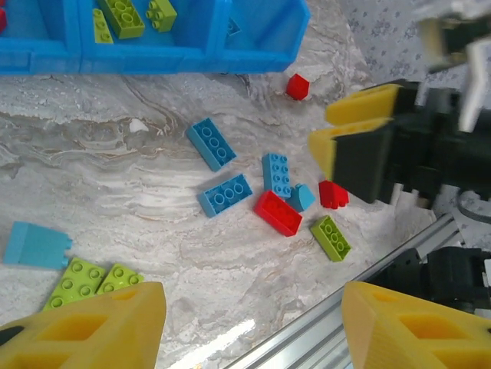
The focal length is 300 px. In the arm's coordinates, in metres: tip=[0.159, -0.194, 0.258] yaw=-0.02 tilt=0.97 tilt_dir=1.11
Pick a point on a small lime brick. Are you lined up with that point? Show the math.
Small lime brick: pixel (120, 277)
Where the gripper would land if it went straight down: (116, 305)
Offset right in the image ≈ -0.004 m
Offset up in the image ≈ 0.025 m
Image right, in the arm's axes = (cos(yaw), sin(yaw)) = (cos(-0.02), sin(-0.02)) = (1.000, -0.020)
Image up, in the arm's axes = (-sin(yaw), cos(yaw)) = (0.020, 1.000)
Move = offset right * image right + offset up * image up = -0.004 * (1.000, -0.020) + 0.025 * (0.020, 1.000) = (-0.004, 0.025) m
Target = tip + move = (0.159, -0.194) + (-0.004, 0.025) = (0.155, -0.169) m
Distance to move = sqrt((-0.004)^2 + 0.025^2) = 0.025 m
Lined up (within 0.02 m)? 0.025 >= 0.02, so no
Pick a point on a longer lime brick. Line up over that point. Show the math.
Longer lime brick: pixel (333, 242)
Where the gripper would land if it went straight down: (116, 305)
Offset right in the image ≈ 0.282 m
Offset up in the image ≈ 0.090 m
Image right, in the arm's axes = (cos(yaw), sin(yaw)) = (cos(-0.02), sin(-0.02)) = (1.000, -0.020)
Image up, in the arm's axes = (-sin(yaw), cos(yaw)) = (0.020, 1.000)
Move = offset right * image right + offset up * image up = 0.282 * (1.000, -0.020) + 0.090 * (0.020, 1.000) = (0.284, 0.084) m
Target = tip + move = (0.159, -0.194) + (0.284, 0.084) = (0.443, -0.110) m
Distance to move = sqrt(0.284^2 + 0.084^2) = 0.296 m
Lined up before moving (within 0.02 m)? 0.296 >= 0.02, so no
